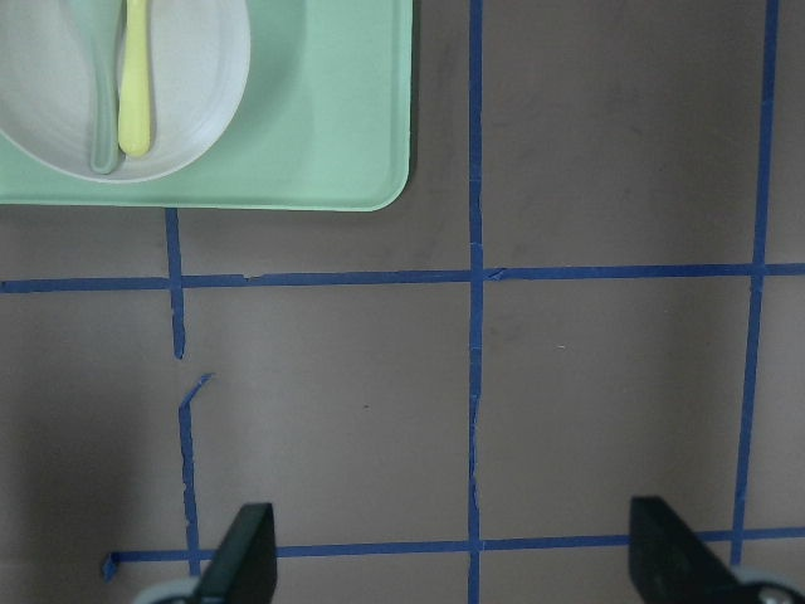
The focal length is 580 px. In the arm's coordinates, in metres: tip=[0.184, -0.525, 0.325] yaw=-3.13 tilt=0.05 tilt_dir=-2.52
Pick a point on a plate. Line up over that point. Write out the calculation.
Plate: pixel (199, 37)
Spot straight below the gripper: (406, 343)
Error right in the picture ≈ -0.153 m
Error up in the picture ≈ 0.245 m
Picture right, in the arm's axes = (cos(yaw), sin(yaw)) = (cos(-3.13), sin(-3.13)) = (-1.000, -0.012)
Picture up, in the arm's axes = (-sin(yaw), cos(yaw)) = (0.012, -1.000)
Move = error right · picture right + error up · picture up = -0.153 · (-1.000, -0.012) + 0.245 · (0.012, -1.000) = (0.156, -0.243) m
Goal = tip + move = (0.184, -0.525) + (0.156, -0.243) = (0.340, -0.768) m
Length of the move = √(0.156² + (-0.243)²) = 0.289 m
Lined up before the move (within 0.02 m)? 0.289 ≥ 0.02, so no
